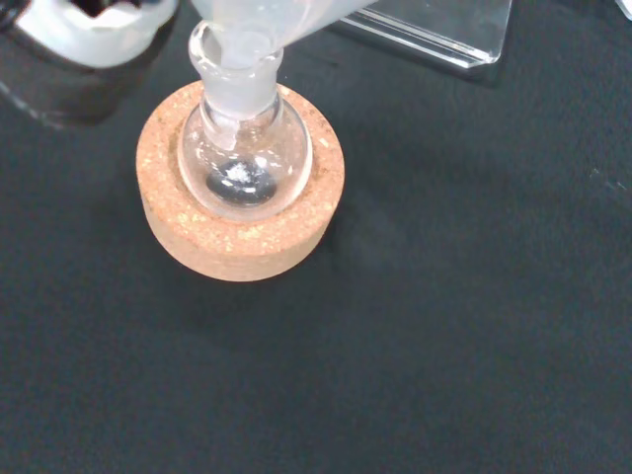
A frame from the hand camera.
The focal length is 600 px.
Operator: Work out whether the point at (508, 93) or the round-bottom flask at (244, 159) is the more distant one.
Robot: The point at (508, 93).
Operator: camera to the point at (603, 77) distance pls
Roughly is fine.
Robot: 320 millimetres.
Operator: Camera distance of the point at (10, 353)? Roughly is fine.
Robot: 213 millimetres.
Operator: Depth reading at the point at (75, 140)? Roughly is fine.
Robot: 249 millimetres.
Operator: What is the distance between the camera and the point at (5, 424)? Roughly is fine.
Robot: 205 millimetres.
